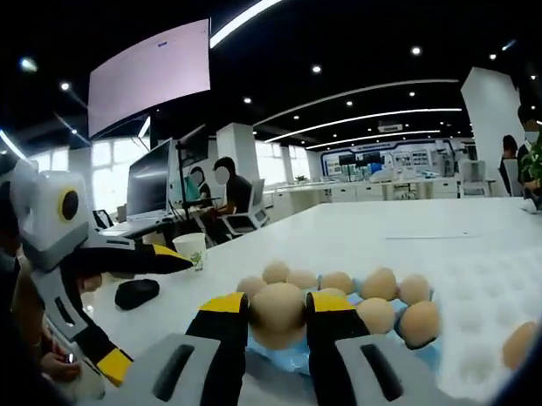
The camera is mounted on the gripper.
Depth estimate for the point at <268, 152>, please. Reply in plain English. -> From where the picture was taken, the point at <268, 152> is about 5.89 metres away.
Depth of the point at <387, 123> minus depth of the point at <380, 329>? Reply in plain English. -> Relative to the camera, the point at <387, 123> is deeper than the point at <380, 329> by 4.73 metres.
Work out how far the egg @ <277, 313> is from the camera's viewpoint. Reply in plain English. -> In this image, the depth of the egg @ <277, 313> is roughly 0.09 metres.
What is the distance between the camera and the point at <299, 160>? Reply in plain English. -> Looking through the camera, the point at <299, 160> is about 5.90 metres away.
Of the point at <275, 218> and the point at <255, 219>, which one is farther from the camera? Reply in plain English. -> Of the point at <255, 219> and the point at <275, 218>, the more remote from the camera is the point at <275, 218>.
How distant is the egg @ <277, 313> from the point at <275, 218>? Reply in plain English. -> The point at <275, 218> and the egg @ <277, 313> are 3.40 metres apart.
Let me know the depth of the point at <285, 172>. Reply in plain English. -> Measured from the camera, the point at <285, 172> is 5.98 metres away.
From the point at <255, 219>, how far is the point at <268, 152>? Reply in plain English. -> Going straight from the point at <255, 219> to the point at <268, 152> covers 4.29 metres.
